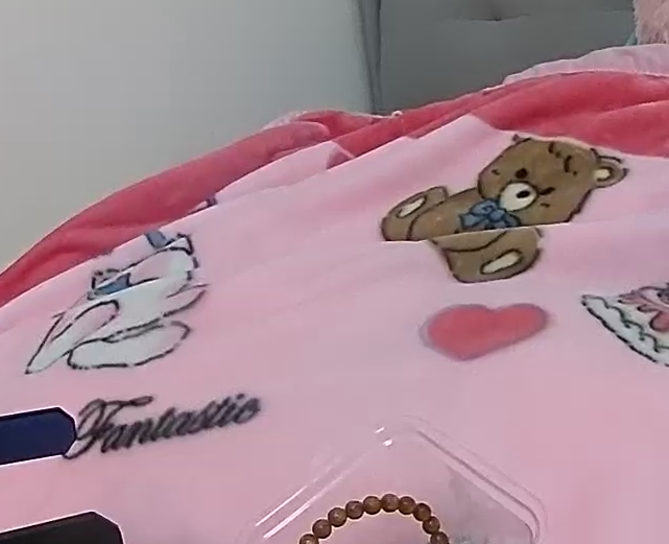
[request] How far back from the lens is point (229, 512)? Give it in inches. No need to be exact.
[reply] 13 in
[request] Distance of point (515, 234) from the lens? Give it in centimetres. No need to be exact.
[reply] 50 cm
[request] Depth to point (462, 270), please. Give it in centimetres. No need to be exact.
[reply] 50 cm
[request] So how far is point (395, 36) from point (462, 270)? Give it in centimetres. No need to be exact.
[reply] 80 cm
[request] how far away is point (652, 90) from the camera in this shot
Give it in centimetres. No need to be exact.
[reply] 57 cm
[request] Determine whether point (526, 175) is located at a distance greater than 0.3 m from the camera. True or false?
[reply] true
